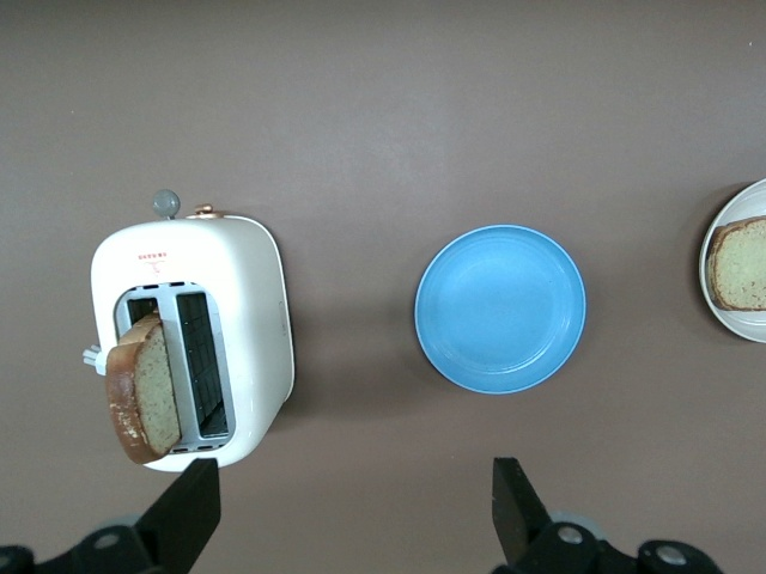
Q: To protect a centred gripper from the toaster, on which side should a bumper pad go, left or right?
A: left
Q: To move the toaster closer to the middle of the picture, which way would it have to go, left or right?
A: right
